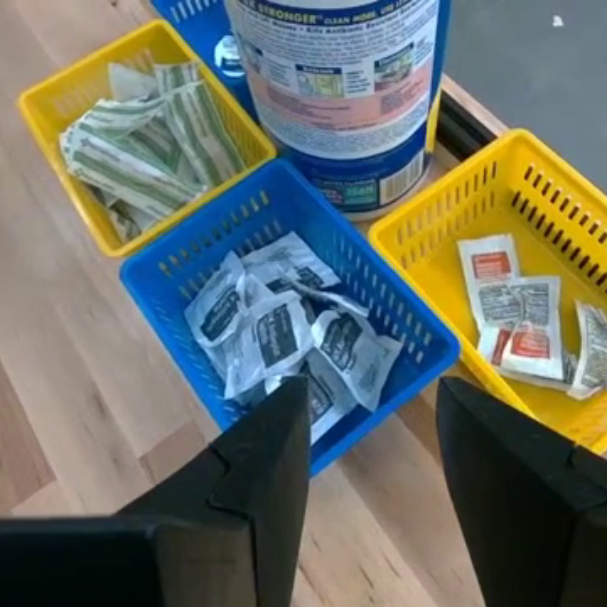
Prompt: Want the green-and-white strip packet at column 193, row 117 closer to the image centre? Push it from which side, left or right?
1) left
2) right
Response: 1)

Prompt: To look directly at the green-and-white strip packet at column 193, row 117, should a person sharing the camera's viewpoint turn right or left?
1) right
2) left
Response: 2)

